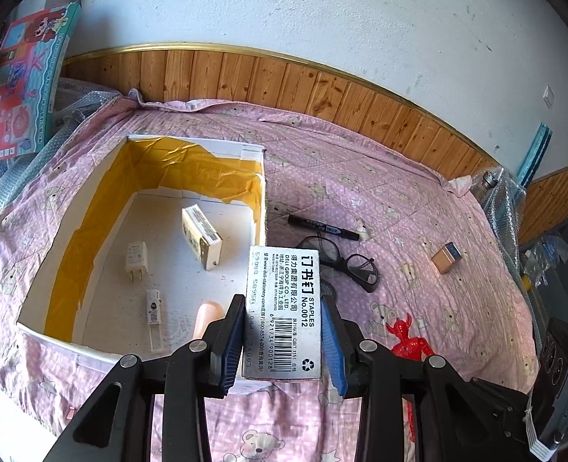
What's the depth of the bed located at [416, 217] in this frame?
(A) 8.9 in
(B) 21.4 in
(C) 13.8 in
-> (B)
I need to know which of the small carton located at [202, 236] and the spot at pixel [348, 126] is farther from the camera.
(A) the spot at pixel [348, 126]
(B) the small carton located at [202, 236]
-> (A)
Let me know the depth of the slim white stick located at [153, 319].
(A) 9.1 in
(B) 17.4 in
-> (A)
Quick one: the charger plug located at [136, 257] or the spot at pixel [270, 282], which is farther out from the camera?
(A) the charger plug located at [136, 257]
(B) the spot at pixel [270, 282]
-> (A)
Tell me the distance from the camera to the spot at pixel [303, 326].
(A) 15.0 in
(B) 4.1 in
(C) 7.8 in
(D) 2.1 in
-> (B)
Given the spot at pixel [223, 220] and the spot at pixel [279, 277], return the one farther from the camera.
(A) the spot at pixel [223, 220]
(B) the spot at pixel [279, 277]
-> (A)
From where the camera sits, does the spot at pixel [465, 180] lie nearer than the spot at pixel [477, 314]?
(A) No
(B) Yes
-> (A)
